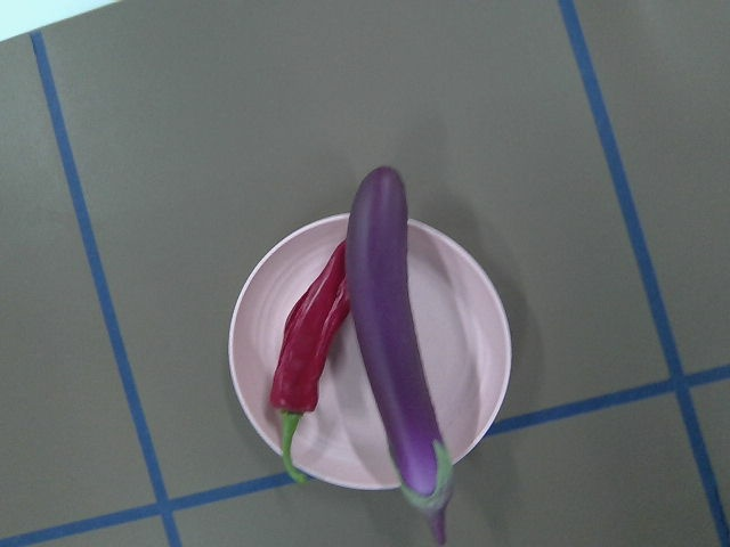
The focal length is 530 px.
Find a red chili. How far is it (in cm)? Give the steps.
Position in the image: (317, 313)
Endpoints: (282, 450), (334, 249)
Size in pixels = sqrt((334 - 282)^2 + (450 - 249)^2) = 208 px
True size: about 14.9 cm
Distance = focal length * true size / size in pixels = 530 * 14.9 / 208 = 38.0 cm
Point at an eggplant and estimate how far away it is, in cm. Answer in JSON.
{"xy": [376, 255], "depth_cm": 32.8}
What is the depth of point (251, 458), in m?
0.41
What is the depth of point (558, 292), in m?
0.39
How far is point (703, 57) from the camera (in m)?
0.38
